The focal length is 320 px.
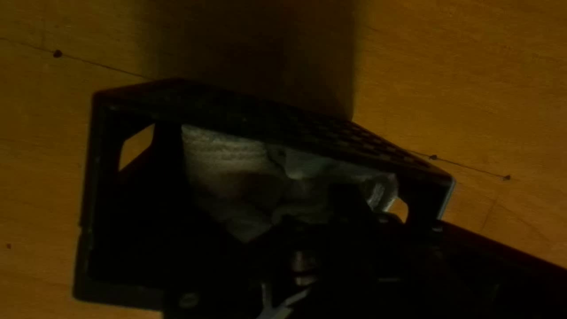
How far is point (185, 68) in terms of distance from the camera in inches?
9.31

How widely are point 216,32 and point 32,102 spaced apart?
0.146 meters

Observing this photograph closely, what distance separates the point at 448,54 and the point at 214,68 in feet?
0.566

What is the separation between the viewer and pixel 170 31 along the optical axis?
9.02 inches

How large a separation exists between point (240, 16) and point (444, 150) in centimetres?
18.8

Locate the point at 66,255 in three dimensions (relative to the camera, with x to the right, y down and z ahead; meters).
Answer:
(-0.185, 0.080, 0.276)

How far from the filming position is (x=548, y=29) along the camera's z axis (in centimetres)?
23.8

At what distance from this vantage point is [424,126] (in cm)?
25.6

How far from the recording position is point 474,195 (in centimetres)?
27.6

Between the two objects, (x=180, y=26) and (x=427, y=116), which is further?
(x=427, y=116)

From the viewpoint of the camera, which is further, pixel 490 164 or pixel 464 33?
pixel 490 164

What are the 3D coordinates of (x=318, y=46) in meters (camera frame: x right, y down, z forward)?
(0.024, -0.084, 0.236)

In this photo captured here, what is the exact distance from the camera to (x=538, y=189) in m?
0.276

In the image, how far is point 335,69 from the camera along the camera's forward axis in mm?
241

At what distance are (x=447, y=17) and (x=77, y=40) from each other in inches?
10.35

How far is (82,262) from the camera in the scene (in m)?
0.137

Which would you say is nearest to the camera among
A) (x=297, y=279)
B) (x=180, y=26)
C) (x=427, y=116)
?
(x=297, y=279)

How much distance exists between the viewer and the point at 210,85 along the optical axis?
0.789 feet

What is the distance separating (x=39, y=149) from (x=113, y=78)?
83 mm

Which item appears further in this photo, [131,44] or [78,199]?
[78,199]

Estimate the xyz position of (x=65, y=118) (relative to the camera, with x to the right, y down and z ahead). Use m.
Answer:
(-0.164, -0.032, 0.243)

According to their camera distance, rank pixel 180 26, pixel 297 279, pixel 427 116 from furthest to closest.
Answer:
pixel 427 116 > pixel 180 26 > pixel 297 279
